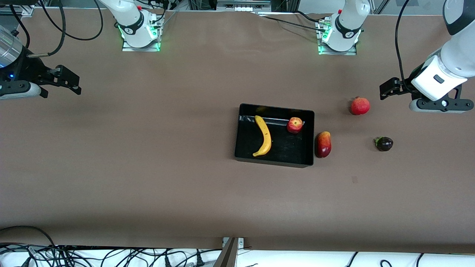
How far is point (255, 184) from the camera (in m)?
1.038
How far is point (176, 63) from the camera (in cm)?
123.2
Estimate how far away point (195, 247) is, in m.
0.956
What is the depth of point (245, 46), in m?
1.257
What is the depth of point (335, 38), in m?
1.205
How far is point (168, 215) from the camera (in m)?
0.999
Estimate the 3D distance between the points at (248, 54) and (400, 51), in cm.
79.0
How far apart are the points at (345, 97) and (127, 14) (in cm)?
107.5
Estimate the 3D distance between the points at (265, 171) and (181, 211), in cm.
39.2
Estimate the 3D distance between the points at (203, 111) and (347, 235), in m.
0.811
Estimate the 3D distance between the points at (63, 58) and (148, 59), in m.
0.439
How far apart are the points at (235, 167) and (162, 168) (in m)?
0.320
